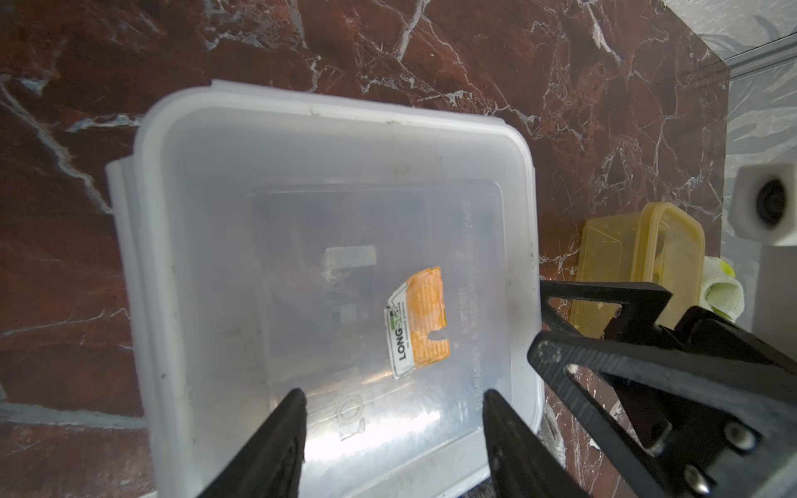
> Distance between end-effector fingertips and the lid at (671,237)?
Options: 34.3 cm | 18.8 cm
34.3 cm
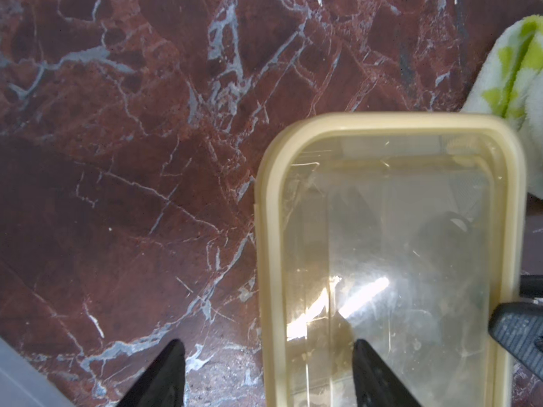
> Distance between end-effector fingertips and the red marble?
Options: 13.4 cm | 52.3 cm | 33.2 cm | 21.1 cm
13.4 cm
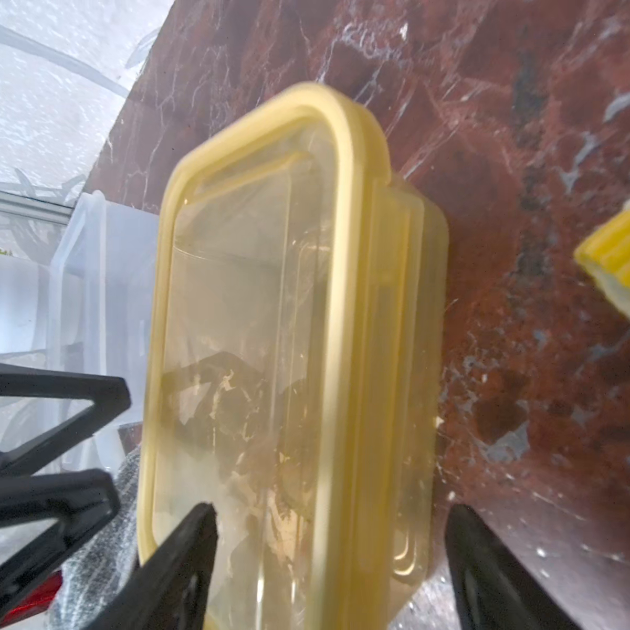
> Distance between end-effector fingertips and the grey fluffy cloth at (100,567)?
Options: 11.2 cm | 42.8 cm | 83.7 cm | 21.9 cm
21.9 cm
